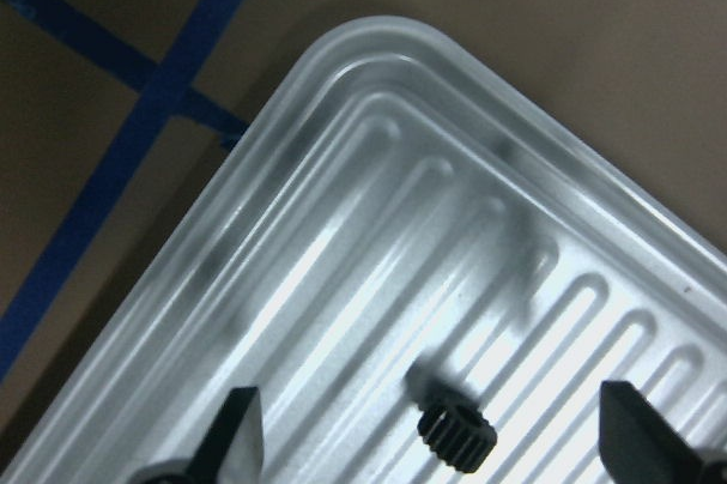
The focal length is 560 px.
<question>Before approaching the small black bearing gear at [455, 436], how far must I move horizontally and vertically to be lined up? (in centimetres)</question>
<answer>Right by 0.8 cm and down by 1.0 cm</answer>
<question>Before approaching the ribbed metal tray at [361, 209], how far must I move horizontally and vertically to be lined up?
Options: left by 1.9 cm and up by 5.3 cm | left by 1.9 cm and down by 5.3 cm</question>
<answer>left by 1.9 cm and up by 5.3 cm</answer>
